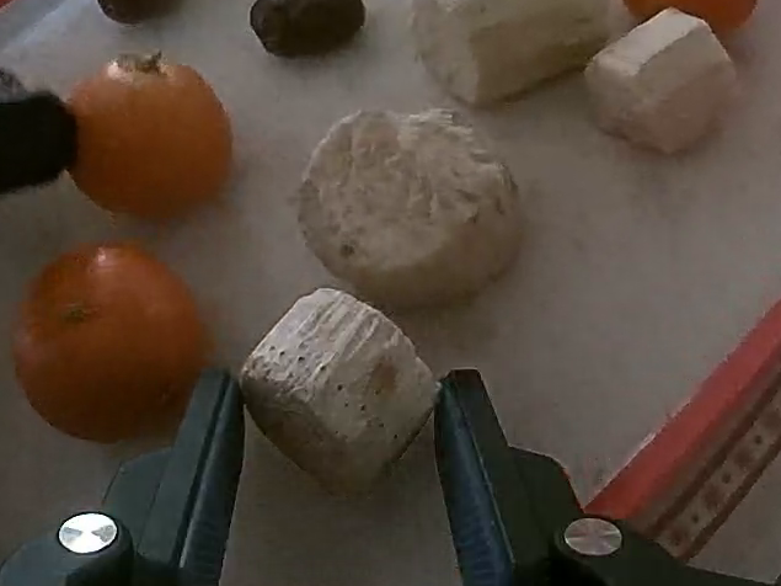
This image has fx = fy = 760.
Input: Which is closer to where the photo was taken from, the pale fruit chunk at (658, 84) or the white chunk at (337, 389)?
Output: The white chunk.
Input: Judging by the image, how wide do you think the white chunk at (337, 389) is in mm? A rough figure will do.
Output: 27 mm.
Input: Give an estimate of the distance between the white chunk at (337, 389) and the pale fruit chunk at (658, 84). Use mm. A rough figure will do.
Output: 81 mm.
